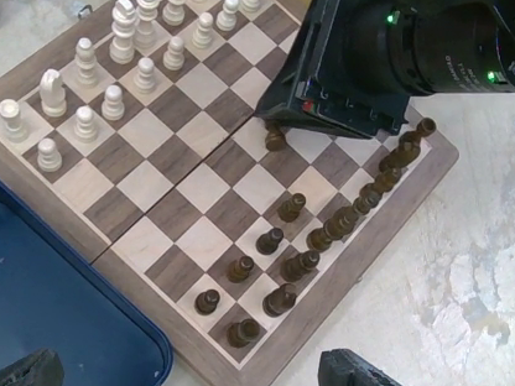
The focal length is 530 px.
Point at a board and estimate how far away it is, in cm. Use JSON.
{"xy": [160, 198], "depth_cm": 37.7}
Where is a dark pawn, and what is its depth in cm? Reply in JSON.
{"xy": [280, 300], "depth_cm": 34.7}
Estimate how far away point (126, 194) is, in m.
0.37
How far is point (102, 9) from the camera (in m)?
0.41
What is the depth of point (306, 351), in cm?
39.9
